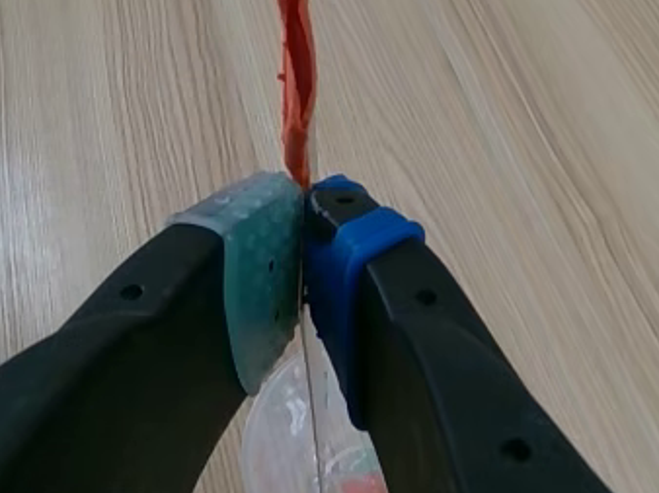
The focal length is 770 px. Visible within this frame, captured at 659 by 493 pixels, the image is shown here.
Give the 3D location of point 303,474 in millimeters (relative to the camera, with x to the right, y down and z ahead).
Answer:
(-12, 111, 385)

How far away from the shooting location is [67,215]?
0.46 m

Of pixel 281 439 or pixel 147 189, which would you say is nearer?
pixel 281 439

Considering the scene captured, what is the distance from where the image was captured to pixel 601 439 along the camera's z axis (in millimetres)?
383

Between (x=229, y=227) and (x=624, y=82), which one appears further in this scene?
(x=624, y=82)

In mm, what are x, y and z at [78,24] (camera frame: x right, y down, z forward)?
(-177, -158, 539)

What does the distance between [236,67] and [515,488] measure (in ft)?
1.57

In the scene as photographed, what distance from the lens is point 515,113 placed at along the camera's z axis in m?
0.48

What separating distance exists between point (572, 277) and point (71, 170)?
308mm

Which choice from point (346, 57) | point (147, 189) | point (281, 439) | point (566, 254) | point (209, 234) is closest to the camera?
point (209, 234)

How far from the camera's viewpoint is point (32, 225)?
46.3cm

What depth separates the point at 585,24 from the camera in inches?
20.23

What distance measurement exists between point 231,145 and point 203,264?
0.39 m

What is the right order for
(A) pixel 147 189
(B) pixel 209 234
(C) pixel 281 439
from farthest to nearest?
(A) pixel 147 189
(C) pixel 281 439
(B) pixel 209 234

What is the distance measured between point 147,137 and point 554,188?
256mm

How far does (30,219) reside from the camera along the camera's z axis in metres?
0.46

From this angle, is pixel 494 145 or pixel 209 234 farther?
pixel 494 145

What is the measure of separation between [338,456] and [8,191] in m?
0.26

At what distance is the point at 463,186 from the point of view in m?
0.46

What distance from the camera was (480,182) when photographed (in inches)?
18.07

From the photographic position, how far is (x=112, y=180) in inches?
18.66

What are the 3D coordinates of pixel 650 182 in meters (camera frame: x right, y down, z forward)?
(0.195, -0.039, 0.452)

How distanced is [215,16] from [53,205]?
0.576ft
